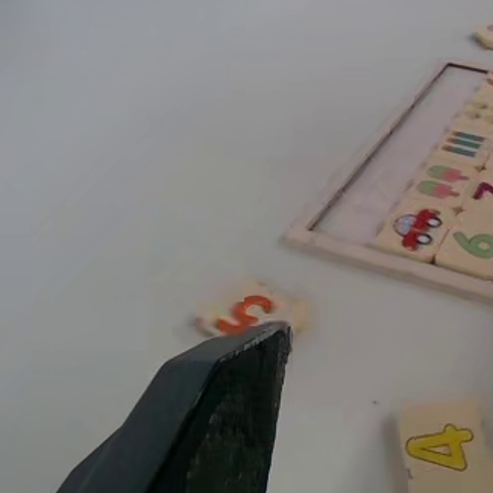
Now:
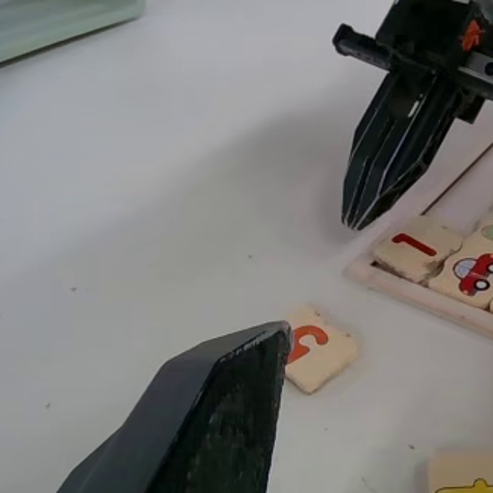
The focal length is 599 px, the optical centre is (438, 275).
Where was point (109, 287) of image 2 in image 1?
[24, 277]
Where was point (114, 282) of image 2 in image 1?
[29, 272]
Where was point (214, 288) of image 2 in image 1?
[144, 268]
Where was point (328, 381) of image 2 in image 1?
hidden
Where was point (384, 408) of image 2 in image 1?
[343, 369]
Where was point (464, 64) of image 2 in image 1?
moved
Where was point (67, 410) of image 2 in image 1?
out of view
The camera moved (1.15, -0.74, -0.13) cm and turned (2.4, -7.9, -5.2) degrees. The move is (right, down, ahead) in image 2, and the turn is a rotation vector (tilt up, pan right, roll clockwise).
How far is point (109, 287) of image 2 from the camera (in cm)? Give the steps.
Match in image 1: (24, 277)
Lens distortion: too large to triangulate
Depth ~ 25.3 cm
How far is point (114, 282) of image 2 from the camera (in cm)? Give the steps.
Match in image 1: (29, 272)
Lens distortion: too large to triangulate
Depth ~ 25.6 cm
